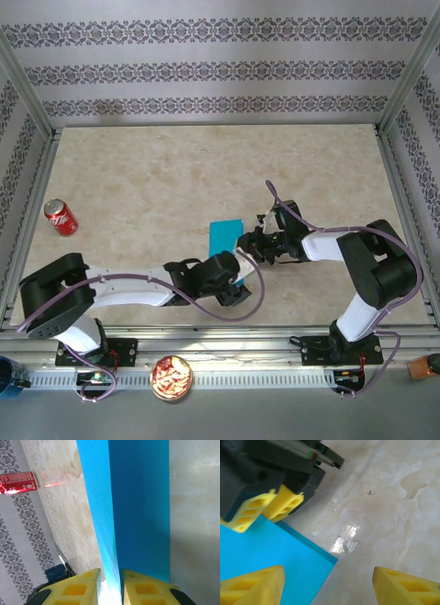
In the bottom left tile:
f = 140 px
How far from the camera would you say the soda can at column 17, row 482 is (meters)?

approximately 0.427 metres

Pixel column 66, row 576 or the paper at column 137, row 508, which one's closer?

the paper at column 137, row 508

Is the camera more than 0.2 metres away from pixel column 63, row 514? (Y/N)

Y

